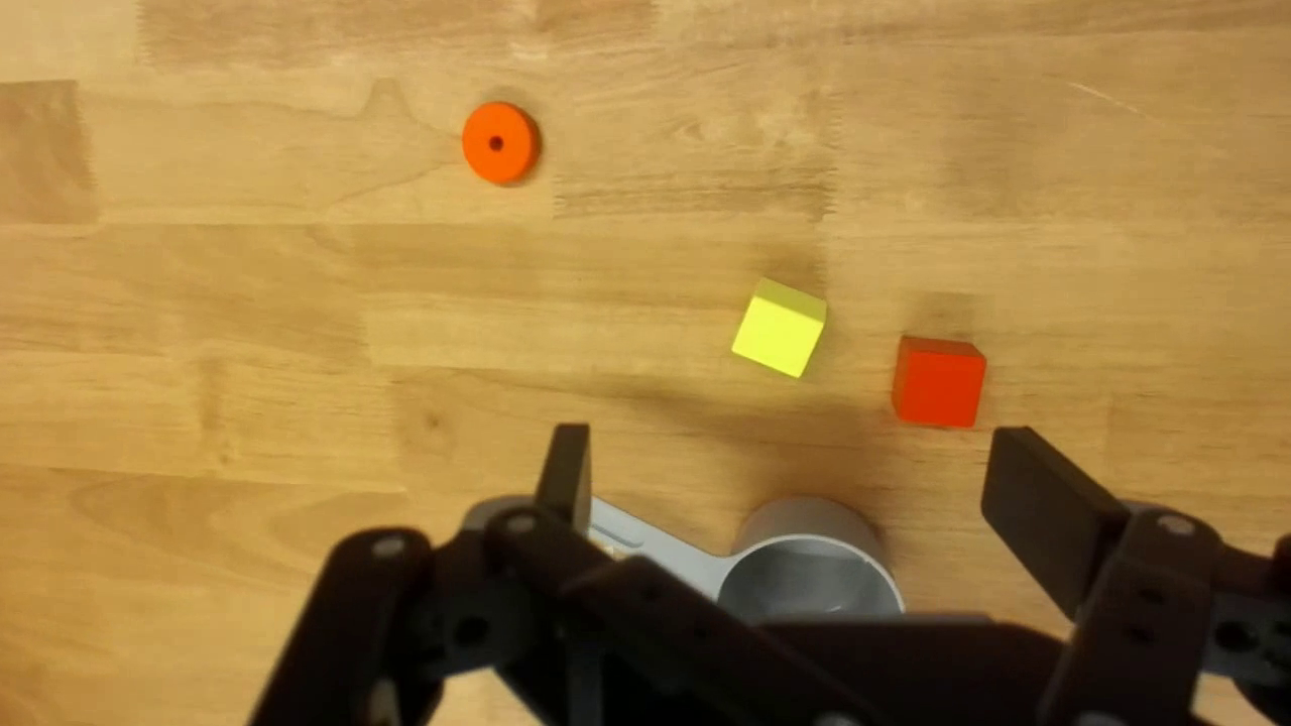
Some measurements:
Operator: Which lateral direction should the red block located at 939,364 be displaced in so that it is horizontally centred in the frame, the camera remaining stationary? Format: JSON
Robot: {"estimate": "left"}
Operator: Does the yellow cube located at 782,326 have a width smaller than 2 cm? Format: JSON
Robot: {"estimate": false}
Operator: Ignoring horizontal offset, is the gray measuring cup down or up from the red block located at 939,364 in the frame? Format: JSON
Robot: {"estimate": "down"}
Operator: Imagine sliding the yellow cube located at 782,326 to where the red block located at 939,364 is: how far left/right, up/down and forward/back does it go, by the camera's axes? Measure in centimeters. Positive means left and down and forward. Format: JSON
Robot: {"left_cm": -6.6, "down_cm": 1.7, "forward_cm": -1.0}
